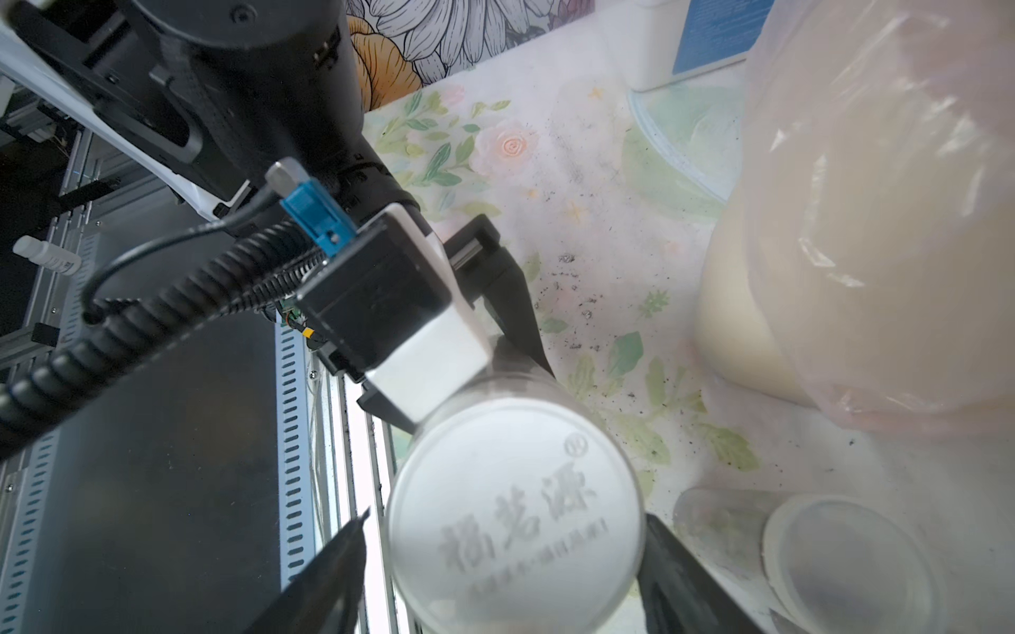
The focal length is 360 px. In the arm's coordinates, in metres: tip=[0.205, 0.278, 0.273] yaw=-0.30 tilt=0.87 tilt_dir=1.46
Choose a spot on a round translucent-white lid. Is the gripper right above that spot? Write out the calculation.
Round translucent-white lid: at (513, 510)
Where the gripper would land: (500, 533)
Offset right in the image ≈ 0.006 m
Offset up in the image ≈ 0.006 m
Image right, in the arm's axes = (cos(yaw), sin(yaw)) = (cos(-0.30), sin(-0.30)) = (0.955, -0.296)
Image up, in the arm's axes = (-sin(yaw), cos(yaw)) = (0.296, 0.955)
Move = offset right · image right + offset up · image up = 0.006 · (0.955, -0.296) + 0.006 · (0.296, 0.955) = (0.008, 0.004) m
Goal = tip + move = (0.205, 0.278) + (0.008, 0.004) = (0.213, 0.282) m
Length of the move = √(0.008² + 0.004²) = 0.009 m
Lined up (within 0.02 m)? 0.009 < 0.02, so yes
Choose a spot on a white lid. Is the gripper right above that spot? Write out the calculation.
White lid: at (846, 554)
Where the gripper would land: (500, 533)
Offset right in the image ≈ 0.125 m
Offset up in the image ≈ -0.012 m
Image right, in the arm's axes = (cos(yaw), sin(yaw)) = (cos(-0.30), sin(-0.30)) = (0.955, -0.296)
Image up, in the arm's axes = (-sin(yaw), cos(yaw)) = (0.296, 0.955)
Move = offset right · image right + offset up · image up = 0.125 · (0.955, -0.296) + (-0.012) · (0.296, 0.955) = (0.116, -0.048) m
Goal = tip + move = (0.205, 0.278) + (0.116, -0.048) = (0.321, 0.230) m
Length of the move = √(0.116² + (-0.048)²) = 0.126 m
Lined up (within 0.02 m)? 0.126 ≥ 0.02, so no
